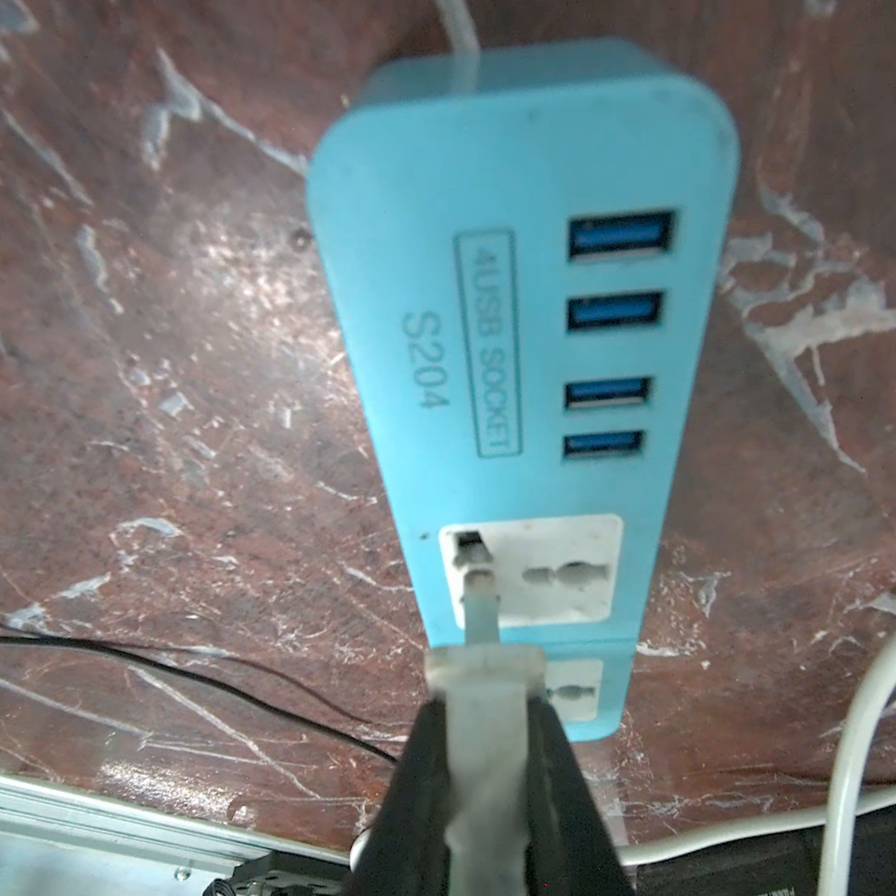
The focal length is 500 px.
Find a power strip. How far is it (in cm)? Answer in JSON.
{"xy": [523, 181], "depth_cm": 5.7}
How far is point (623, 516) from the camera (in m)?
0.091
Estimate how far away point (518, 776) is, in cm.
7.3
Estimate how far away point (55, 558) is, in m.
0.144
